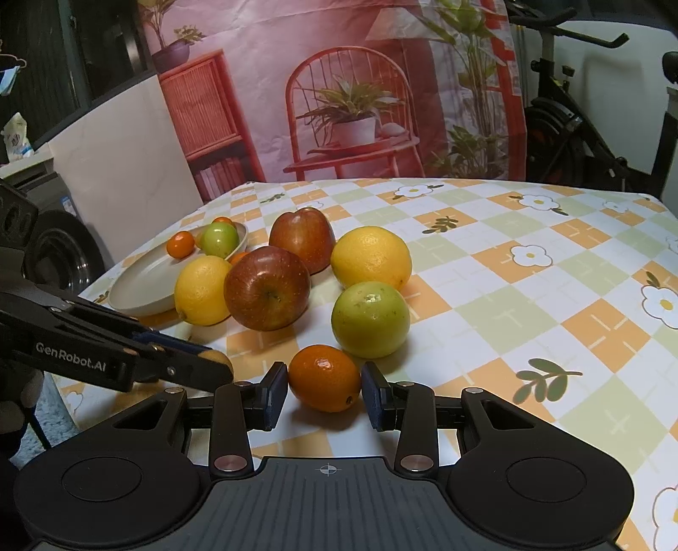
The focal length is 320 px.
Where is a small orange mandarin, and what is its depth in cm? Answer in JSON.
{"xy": [325, 377], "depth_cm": 13.4}
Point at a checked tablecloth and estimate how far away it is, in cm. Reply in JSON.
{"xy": [530, 297], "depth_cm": 19.8}
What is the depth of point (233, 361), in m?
0.226
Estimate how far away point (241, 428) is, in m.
0.072
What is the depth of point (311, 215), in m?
0.282
